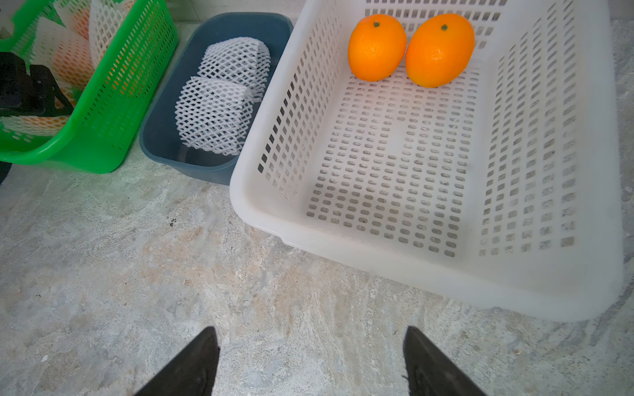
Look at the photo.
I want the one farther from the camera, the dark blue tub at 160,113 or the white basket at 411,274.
the dark blue tub
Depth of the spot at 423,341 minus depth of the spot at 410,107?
-222 mm
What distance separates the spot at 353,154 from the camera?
295 mm
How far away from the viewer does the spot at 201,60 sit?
348 mm
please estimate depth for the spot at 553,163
177 mm
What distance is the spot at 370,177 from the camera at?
280 mm
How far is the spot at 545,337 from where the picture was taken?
208 mm
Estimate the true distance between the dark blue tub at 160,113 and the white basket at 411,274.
354 mm
